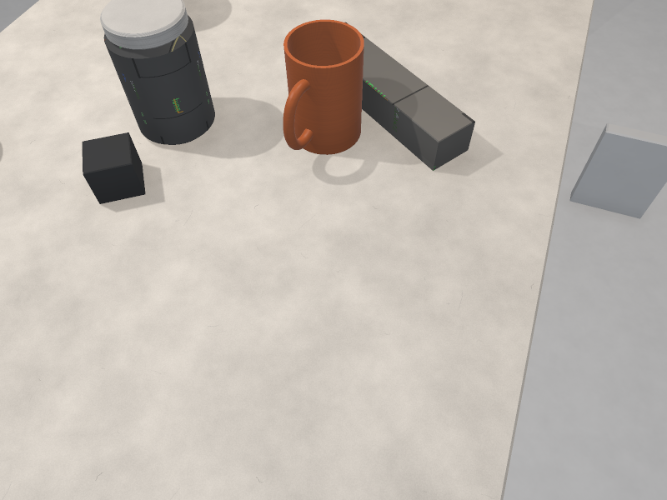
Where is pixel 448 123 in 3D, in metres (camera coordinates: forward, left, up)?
(0.504, -0.105, 0.116)

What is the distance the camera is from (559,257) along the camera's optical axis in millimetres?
1571

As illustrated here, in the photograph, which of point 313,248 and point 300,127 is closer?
point 313,248

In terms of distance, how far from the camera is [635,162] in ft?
4.900

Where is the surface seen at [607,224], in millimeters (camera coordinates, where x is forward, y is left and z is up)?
(1635, -816, 76)

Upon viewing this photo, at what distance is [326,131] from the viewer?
1.677ft

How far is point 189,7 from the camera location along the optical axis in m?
0.687

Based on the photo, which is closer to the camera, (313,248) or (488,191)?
(313,248)

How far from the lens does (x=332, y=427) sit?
384mm

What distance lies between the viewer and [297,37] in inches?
19.41

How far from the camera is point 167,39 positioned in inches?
17.97

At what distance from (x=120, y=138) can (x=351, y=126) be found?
0.692 feet

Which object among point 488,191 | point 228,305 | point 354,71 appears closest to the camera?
point 228,305

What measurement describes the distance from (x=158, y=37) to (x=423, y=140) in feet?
0.804

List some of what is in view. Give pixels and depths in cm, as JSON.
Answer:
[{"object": "mug", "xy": [323, 87], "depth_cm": 47.0}, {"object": "box", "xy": [413, 110], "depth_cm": 51.5}, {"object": "jar", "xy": [159, 67], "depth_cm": 46.8}, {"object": "cube", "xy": [112, 167], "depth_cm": 47.4}]

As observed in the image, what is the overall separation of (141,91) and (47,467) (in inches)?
12.27

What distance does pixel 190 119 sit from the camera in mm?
523

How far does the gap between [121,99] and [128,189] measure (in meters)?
0.145
